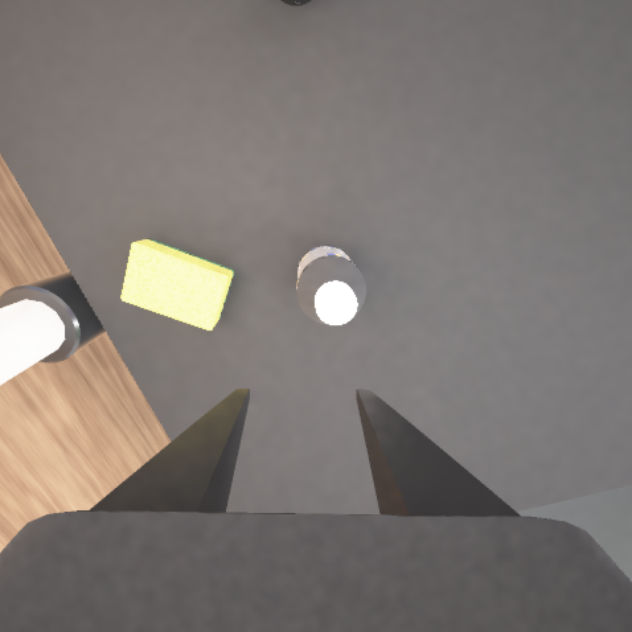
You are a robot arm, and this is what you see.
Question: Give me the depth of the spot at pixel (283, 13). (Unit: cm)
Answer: 28cm

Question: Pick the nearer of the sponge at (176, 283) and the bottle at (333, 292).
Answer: the bottle

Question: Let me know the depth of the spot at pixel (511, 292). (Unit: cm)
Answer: 37cm

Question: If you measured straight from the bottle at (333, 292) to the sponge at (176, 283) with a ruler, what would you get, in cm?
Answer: 17cm

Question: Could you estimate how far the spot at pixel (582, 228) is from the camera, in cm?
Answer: 35cm

